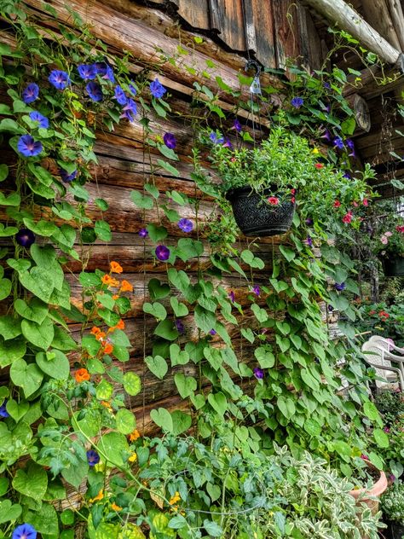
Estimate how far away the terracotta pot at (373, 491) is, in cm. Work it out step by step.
Endpoints: (372, 464), (357, 501)
Actual size ~ 16.9 cm
Apparent size = sqrt((372 - 357)**2 + (501 - 464)**2) = 40 px
Focal length ~ 360 px
Distance from the camera = focal length * actual size / apparent size = 360 * 16.9 / 40 = 152.1 cm
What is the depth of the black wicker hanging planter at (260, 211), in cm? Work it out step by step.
Endpoints: (230, 204), (294, 204)
Actual size ~ 26.0 cm
Apparent size = 294 - 230 = 64 px
Distance from the camera = focal length * actual size / apparent size = 360 * 26.0 / 64 = 146.2 cm
